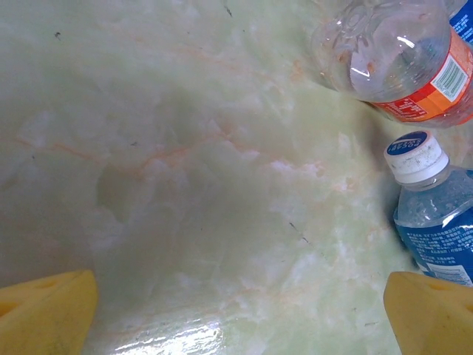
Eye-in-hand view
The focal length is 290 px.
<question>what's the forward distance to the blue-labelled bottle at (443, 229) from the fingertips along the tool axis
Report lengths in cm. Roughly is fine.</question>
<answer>7 centimetres or so.</answer>
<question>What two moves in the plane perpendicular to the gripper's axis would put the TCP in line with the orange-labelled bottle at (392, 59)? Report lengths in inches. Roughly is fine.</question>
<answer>It's 3 inches right and 2 inches up.</answer>
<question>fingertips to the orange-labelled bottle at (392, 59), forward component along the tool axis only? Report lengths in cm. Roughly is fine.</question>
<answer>The orange-labelled bottle at (392, 59) is 9 centimetres ahead.</answer>
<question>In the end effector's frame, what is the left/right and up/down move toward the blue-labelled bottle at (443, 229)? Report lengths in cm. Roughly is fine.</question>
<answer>Move the gripper 12 centimetres right and 4 centimetres down.</answer>
